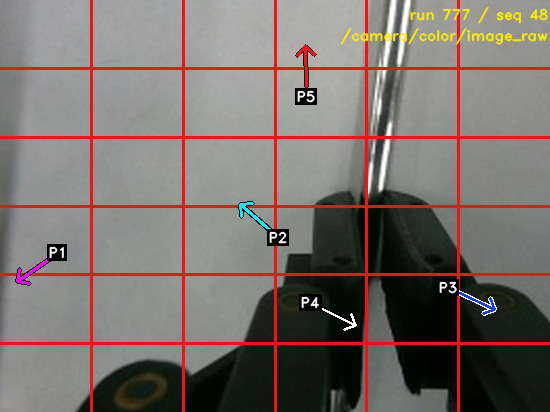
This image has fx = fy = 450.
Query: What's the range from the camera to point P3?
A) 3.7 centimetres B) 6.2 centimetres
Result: B) 6.2 centimetres
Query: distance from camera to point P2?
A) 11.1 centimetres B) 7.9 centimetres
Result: A) 11.1 centimetres
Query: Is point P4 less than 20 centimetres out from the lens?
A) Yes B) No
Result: A) Yes
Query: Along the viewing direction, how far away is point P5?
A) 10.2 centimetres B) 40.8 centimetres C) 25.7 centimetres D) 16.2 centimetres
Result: A) 10.2 centimetres
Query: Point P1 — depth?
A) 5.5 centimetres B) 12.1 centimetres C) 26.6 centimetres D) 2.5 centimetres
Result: B) 12.1 centimetres
